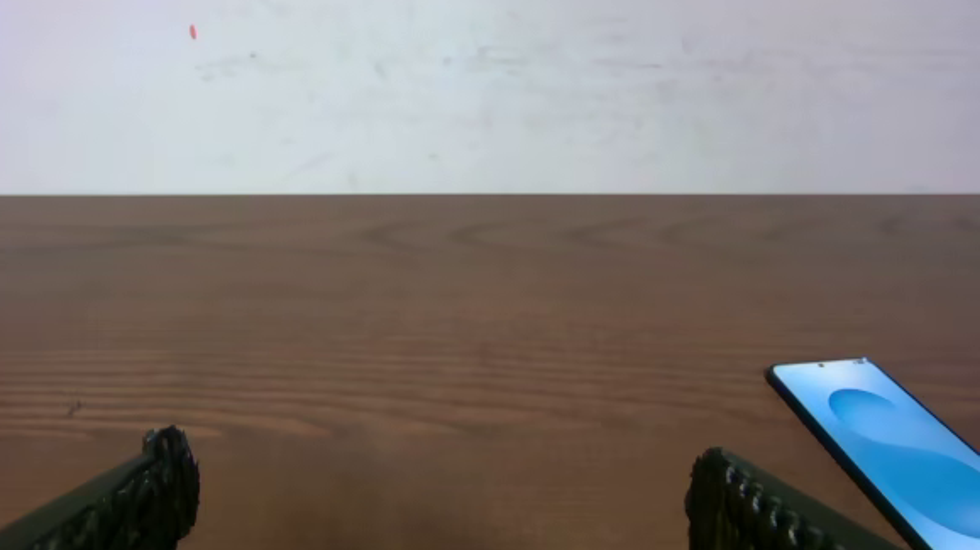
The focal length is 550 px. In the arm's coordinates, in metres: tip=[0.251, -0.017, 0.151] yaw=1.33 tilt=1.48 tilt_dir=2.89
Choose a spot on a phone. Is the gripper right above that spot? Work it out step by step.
Phone: at (909, 462)
Spot straight below the gripper: below the picture
Gap right in the picture ≈ 0.259 m
Gap up in the picture ≈ 0.138 m
Picture right, in the arm's axes = (cos(yaw), sin(yaw)) = (cos(1.33), sin(1.33)) = (0.238, 0.971)
Picture up, in the arm's axes = (-sin(yaw), cos(yaw)) = (-0.971, 0.238)
Move = gap right × picture right + gap up × picture up = 0.259 × (0.238, 0.971) + 0.138 × (-0.971, 0.238) = (-0.072, 0.284) m
New position = tip + move = (0.251, -0.017) + (-0.072, 0.284) = (0.179, 0.267) m
Distance to move = √((-0.072)² + 0.284²) = 0.293 m
Lined up (within 0.02 m)? 0.293 ≥ 0.02, so no
